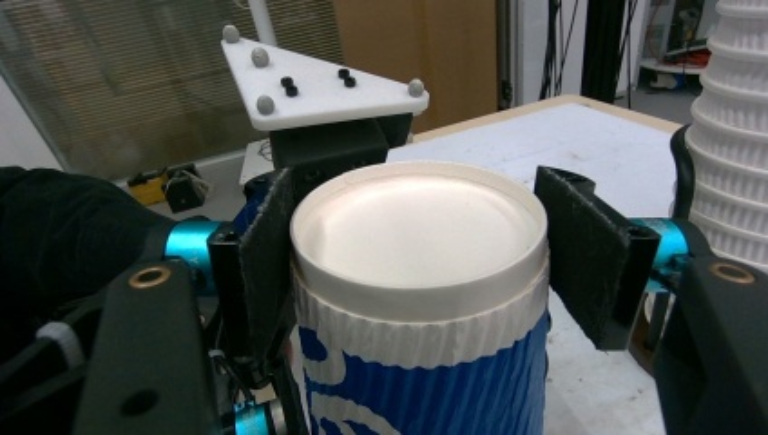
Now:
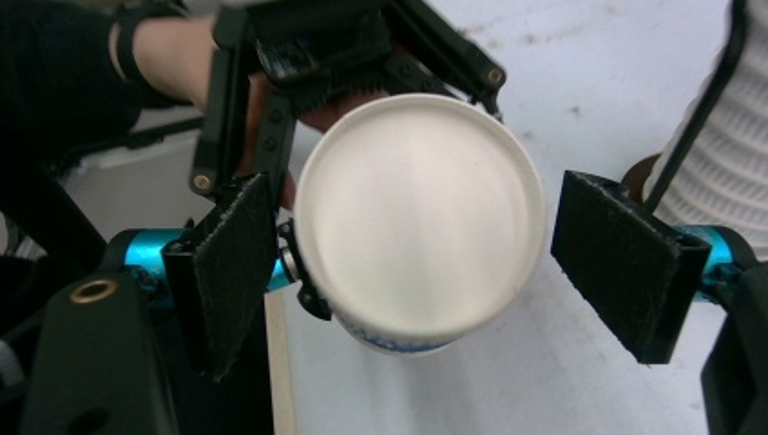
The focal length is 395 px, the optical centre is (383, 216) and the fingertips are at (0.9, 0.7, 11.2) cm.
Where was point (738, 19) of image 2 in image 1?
[681, 155]
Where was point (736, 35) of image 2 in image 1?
[683, 168]
